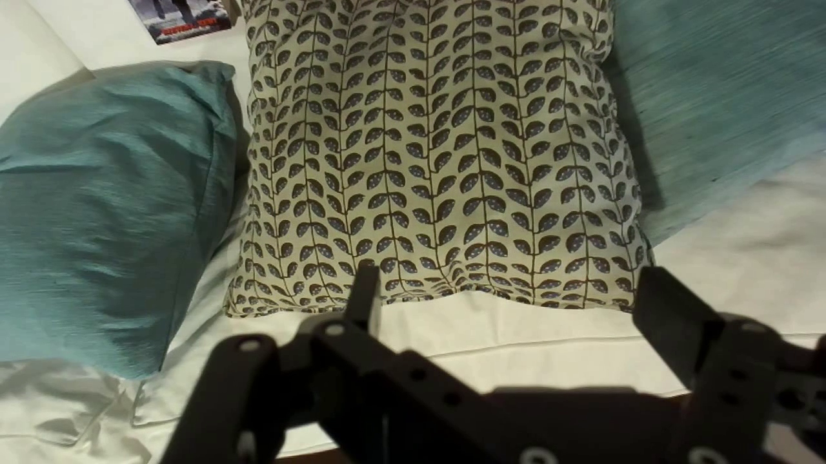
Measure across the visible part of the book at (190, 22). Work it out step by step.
Actual span ≈ 10.7 cm
Endpoints: (142, 22), (230, 22)
Span in pixels = 230 - 142 = 88 px
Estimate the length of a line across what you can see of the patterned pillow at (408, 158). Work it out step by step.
Actual span ≈ 38.4 cm
Endpoints: (250, 158), (630, 158)
Span in pixels = 630 - 250 = 380 px
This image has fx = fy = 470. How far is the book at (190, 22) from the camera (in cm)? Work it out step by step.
Depth = focal length × actual span / span in pixels = 470 × 10.7 / 88 = 57.1 cm
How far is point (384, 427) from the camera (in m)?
0.098
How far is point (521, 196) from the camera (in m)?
0.401
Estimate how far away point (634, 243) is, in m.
0.426
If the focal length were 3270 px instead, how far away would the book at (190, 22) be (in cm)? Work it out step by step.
Depth = focal length × actual span / span in pixels = 3270 × 10.7 / 88 = 397.6 cm
